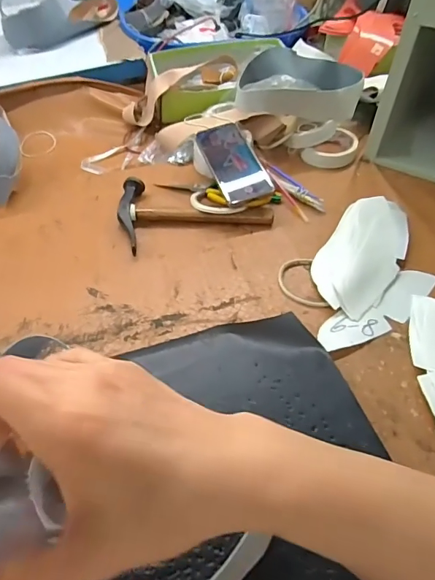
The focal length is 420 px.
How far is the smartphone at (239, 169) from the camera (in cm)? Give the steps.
Edges: (213, 127), (254, 200)
Actual size across the view ≈ 13.2 cm
Size in pixels = √((254 - 213)² + (200 - 127)²) = 84 px
Depth = focal length · actual size / size in pixels = 420 · 13.2 / 84 = 66.0 cm
